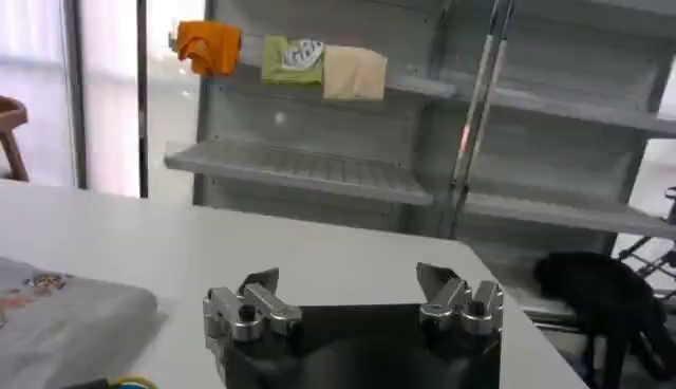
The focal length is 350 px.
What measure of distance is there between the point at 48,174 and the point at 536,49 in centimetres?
238.6

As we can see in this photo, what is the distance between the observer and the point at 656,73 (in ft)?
4.709

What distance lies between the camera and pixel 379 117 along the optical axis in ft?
4.833

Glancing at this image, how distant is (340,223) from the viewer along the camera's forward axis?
157.7 centimetres

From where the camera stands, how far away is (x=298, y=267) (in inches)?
18.85

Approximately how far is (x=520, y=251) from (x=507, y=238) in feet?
0.303

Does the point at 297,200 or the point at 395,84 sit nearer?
the point at 395,84

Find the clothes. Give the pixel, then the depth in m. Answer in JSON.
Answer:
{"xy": [64, 321], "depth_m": 0.276}

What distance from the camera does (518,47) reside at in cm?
140.0

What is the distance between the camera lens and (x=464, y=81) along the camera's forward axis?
107.8 cm

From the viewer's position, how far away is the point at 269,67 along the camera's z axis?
1052 mm

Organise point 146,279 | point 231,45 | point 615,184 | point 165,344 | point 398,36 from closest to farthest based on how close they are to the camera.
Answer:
point 165,344 < point 146,279 < point 231,45 < point 398,36 < point 615,184

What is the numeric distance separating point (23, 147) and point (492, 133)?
2.277 meters

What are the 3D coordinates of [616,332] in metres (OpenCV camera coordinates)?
(0.868, 0.414, 1.095)

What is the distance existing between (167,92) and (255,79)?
385mm

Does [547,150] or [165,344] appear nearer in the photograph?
[165,344]

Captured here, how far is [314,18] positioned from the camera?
1.384m

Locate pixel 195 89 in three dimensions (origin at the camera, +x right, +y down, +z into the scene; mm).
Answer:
(-613, -469, 1461)
